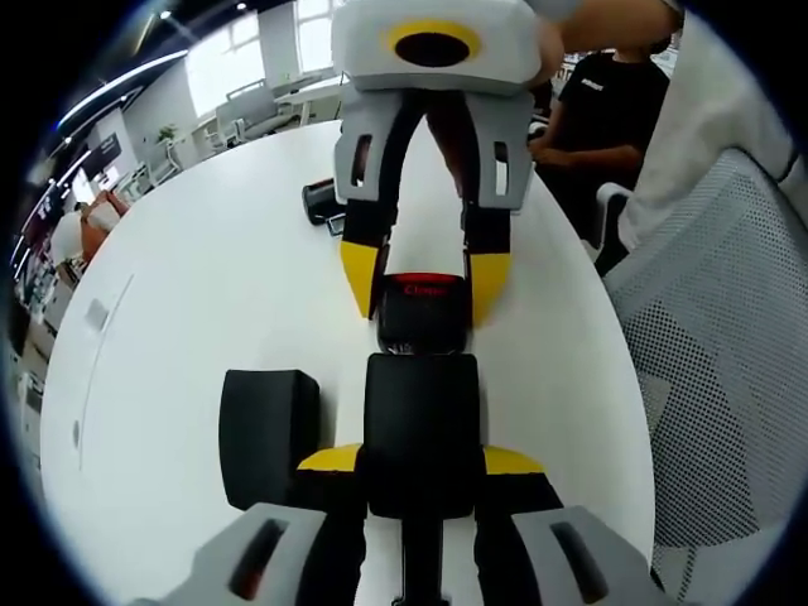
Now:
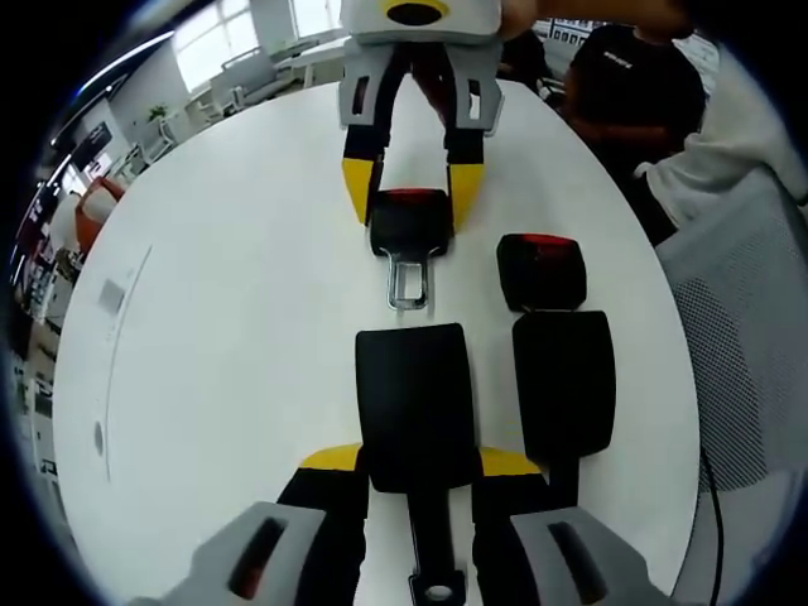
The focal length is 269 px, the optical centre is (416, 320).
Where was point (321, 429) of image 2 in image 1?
[211, 443]
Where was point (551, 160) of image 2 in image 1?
hidden
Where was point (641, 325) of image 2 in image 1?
[565, 368]
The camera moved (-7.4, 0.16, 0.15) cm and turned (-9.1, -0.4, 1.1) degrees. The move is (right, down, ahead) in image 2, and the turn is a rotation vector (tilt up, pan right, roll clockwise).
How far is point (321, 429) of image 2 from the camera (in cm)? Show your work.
Match in image 1: (211, 443)
Lens distortion: too large to triangulate
Depth ≈ 12.7 cm
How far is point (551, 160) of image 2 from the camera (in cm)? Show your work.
Match in image 1: hidden, so can't triangulate
Depth ≈ 22.1 cm
